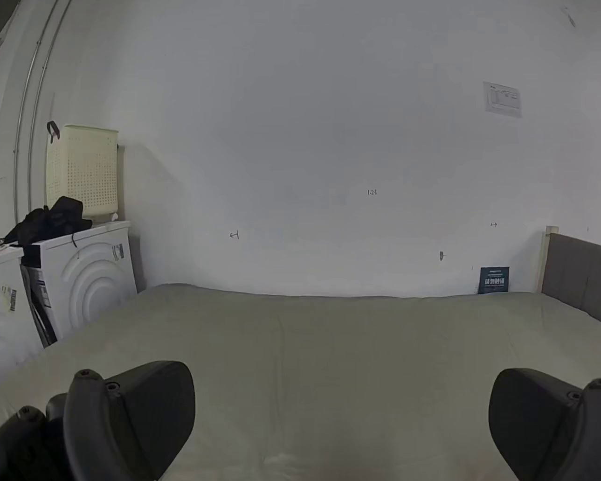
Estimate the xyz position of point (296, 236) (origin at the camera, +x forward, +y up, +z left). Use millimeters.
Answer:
(1192, 19, 20)

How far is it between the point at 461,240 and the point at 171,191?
1453 mm

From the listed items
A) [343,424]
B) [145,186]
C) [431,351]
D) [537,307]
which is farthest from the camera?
[145,186]

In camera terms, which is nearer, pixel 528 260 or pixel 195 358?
pixel 195 358

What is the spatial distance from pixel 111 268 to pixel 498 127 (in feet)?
6.49

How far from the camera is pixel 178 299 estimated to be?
1090 mm

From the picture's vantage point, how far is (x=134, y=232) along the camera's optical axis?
1.36m

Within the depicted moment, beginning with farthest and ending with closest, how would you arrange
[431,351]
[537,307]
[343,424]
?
[537,307], [431,351], [343,424]

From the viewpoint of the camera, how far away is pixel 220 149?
1188 millimetres

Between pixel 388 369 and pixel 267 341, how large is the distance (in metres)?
0.37

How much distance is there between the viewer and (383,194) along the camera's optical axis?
109.7 cm

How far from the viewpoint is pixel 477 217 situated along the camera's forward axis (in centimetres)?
103.1

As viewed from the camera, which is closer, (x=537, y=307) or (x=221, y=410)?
(x=221, y=410)

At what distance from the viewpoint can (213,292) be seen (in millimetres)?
1201

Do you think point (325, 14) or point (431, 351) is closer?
point (431, 351)

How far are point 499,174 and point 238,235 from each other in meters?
1.28

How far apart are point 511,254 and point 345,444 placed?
1.19 m

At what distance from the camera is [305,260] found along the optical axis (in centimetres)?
120.1

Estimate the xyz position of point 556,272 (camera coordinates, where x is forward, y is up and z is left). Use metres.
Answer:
(0.816, -0.149, -1.162)

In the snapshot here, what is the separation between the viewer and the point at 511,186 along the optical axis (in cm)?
96.9

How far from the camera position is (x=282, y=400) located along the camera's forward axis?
0.52 m

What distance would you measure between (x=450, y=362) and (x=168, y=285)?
1.28 meters

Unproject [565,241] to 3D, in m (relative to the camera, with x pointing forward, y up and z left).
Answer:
(0.770, -0.002, -1.171)
